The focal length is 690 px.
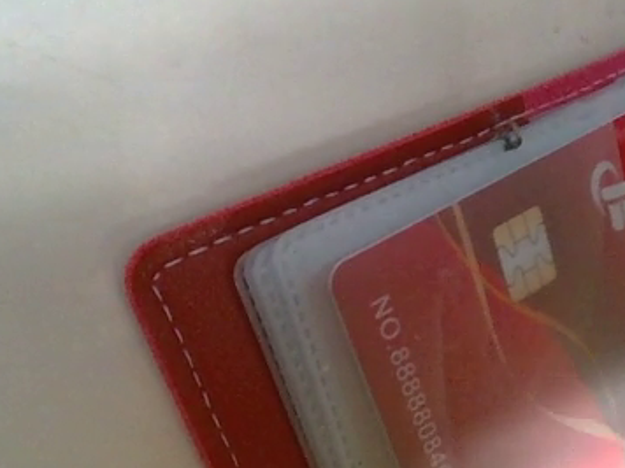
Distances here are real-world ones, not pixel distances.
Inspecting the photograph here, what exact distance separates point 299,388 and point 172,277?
0.064 feet

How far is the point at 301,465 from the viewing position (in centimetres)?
8.4

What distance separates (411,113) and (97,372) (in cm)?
5.2

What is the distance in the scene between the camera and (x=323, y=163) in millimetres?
89

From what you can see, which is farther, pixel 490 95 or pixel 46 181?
pixel 490 95

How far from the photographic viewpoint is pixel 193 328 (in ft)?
0.264

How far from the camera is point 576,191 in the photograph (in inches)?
3.84

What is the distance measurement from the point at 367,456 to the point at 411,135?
0.042m

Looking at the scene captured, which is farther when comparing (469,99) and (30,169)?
(469,99)

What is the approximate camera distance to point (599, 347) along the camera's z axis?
99mm

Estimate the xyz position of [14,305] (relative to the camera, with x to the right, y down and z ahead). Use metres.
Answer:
(-0.032, 0.008, 0.075)

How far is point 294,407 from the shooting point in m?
0.083

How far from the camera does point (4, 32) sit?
0.073 metres

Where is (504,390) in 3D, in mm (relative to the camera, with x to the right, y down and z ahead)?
(26, 21, 91)

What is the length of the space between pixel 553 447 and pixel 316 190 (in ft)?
0.166

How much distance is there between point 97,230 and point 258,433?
0.100ft

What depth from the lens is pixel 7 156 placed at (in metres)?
0.074

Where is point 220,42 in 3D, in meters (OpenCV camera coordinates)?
(-0.010, -0.022, 0.082)

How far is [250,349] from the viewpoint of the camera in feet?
0.269
